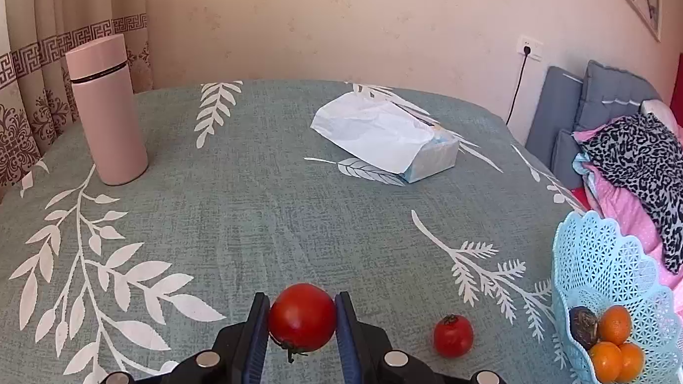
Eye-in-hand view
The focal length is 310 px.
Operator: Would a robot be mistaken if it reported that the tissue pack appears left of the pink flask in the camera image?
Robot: yes
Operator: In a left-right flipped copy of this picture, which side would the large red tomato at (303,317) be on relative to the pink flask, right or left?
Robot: left
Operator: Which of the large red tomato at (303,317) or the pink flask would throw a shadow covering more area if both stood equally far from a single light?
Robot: the pink flask
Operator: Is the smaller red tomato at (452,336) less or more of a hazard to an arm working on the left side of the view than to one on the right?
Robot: less
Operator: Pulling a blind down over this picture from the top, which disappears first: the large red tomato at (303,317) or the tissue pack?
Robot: the tissue pack
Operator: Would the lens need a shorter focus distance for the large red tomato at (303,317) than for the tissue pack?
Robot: yes
